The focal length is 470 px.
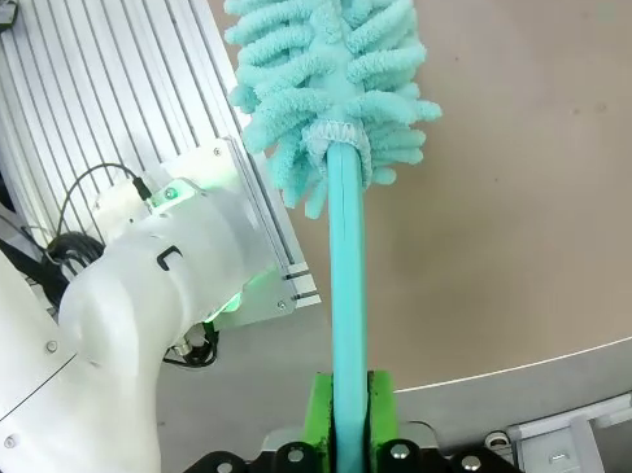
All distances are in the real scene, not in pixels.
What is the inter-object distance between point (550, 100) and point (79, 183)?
0.605 meters

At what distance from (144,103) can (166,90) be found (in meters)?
0.041

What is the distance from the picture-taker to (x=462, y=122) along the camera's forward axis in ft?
1.156

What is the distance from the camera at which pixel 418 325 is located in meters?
0.425

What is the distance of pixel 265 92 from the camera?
5.41 inches

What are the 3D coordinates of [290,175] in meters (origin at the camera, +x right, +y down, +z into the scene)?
(-0.008, -0.020, 0.150)

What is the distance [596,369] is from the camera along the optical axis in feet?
4.028

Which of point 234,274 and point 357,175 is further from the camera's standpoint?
point 234,274

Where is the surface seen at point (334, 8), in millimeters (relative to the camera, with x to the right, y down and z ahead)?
(6, -71, 135)

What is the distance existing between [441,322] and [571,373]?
1.126 m

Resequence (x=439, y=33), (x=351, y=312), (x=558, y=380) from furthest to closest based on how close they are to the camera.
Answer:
(x=558, y=380), (x=439, y=33), (x=351, y=312)

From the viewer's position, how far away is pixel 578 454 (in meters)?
1.145

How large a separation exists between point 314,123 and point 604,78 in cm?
29.2

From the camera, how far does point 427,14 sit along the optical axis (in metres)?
0.332

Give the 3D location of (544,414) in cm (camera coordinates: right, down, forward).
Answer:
(74.2, 56.4, 133.3)

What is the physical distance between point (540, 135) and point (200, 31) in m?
0.371

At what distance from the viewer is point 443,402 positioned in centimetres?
143.5

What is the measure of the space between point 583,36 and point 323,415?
337 millimetres

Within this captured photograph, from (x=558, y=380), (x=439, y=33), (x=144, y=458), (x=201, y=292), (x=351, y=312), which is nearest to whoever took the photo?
(x=351, y=312)

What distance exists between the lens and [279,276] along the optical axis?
536 millimetres

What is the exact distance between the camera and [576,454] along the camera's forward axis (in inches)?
45.15

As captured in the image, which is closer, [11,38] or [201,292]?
[201,292]

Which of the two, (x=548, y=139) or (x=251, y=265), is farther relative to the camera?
(x=251, y=265)
